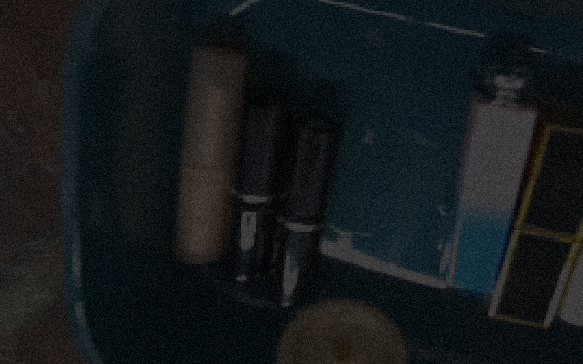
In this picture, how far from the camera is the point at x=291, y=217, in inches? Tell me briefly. Looks like 7.4in.
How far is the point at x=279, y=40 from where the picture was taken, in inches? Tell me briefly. I'd say 7.1in.
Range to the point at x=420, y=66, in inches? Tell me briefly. Around 6.7in.
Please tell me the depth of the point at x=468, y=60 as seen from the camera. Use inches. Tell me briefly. Roughly 6.5in.
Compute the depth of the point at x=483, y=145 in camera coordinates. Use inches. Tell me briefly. That's 6.1in.
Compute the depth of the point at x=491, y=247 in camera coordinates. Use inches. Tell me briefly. It's roughly 6.7in from the lens.
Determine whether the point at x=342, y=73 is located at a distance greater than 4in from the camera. yes
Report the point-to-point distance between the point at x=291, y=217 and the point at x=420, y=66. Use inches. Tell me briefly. About 2.9in.
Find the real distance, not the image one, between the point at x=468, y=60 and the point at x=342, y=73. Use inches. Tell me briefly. Somewhere around 1.9in.
